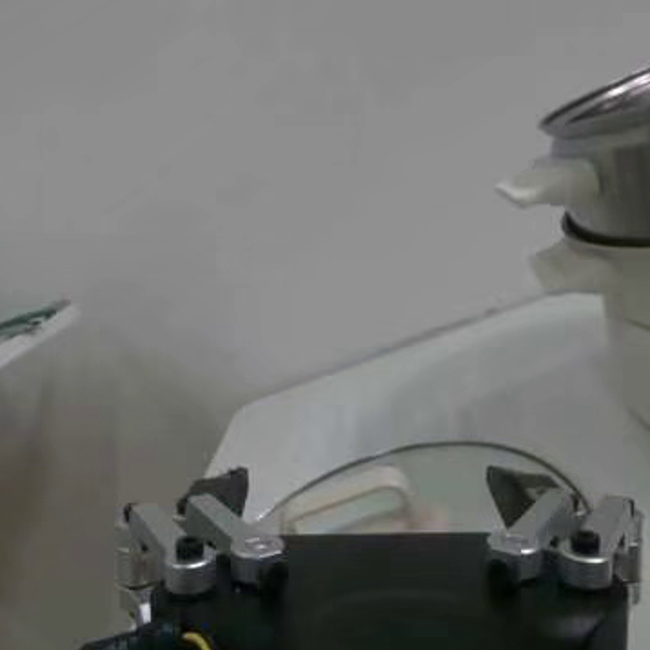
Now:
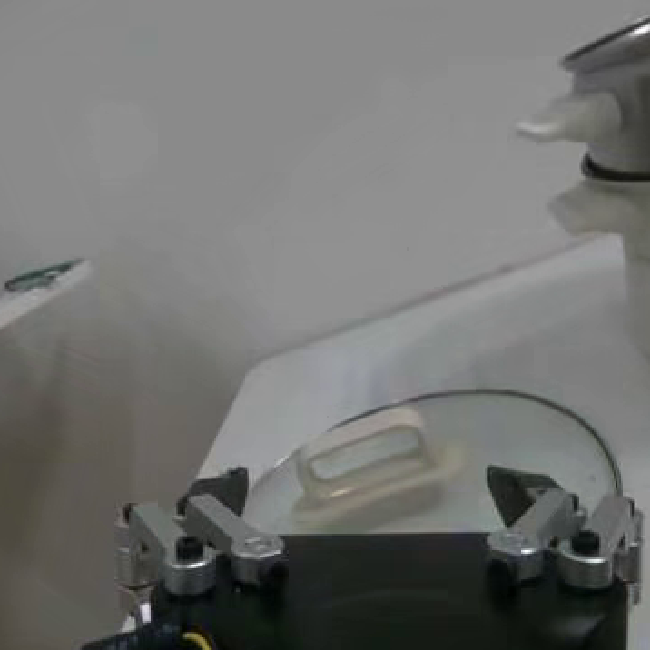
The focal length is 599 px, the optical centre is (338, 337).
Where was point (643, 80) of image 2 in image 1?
[619, 152]
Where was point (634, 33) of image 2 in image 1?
[610, 94]
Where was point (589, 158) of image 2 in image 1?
[569, 218]
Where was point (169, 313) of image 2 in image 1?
[156, 354]
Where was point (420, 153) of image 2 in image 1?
[406, 199]
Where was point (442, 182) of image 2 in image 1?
[427, 227]
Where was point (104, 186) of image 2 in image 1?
[92, 228]
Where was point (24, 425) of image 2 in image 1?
[6, 467]
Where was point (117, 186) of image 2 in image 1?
[104, 228]
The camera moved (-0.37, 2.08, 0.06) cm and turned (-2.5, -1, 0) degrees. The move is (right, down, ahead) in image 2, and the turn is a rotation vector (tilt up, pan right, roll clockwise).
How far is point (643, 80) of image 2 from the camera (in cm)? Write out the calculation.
In image 1: (619, 152)
Lens distortion: small
Corrected for the turn = (619, 152) rotated by (2.5, 1, 0) degrees = (636, 121)
Disparity in y = 121 − 80 = 41 px
Pixels from centre = 121 − 337 = -216 px
Depth = (focal length × move down − pixels from centre × move ahead) / disparity = (599 × 2.08 − (-216) × 0.06) / 41 = (1245.92 − (-12.96)) / 41 = 1258.88 / 41 = 30.7 cm
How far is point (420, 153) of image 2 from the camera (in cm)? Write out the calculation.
In image 1: (406, 199)
Lens distortion: small
Corrected for the turn = (406, 199) rotated by (2.5, 1, 0) degrees = (417, 171)
Disparity in y = 171 − 153 = 18 px
Pixels from centre = 171 − 337 = -166 px
Depth = (focal length × move down − pixels from centre × move ahead) / disparity = (599 × 2.08 − (-166) × 0.06) / 18 = (1245.92 − (-9.96)) / 18 = 1255.88 / 18 = 69.8 cm
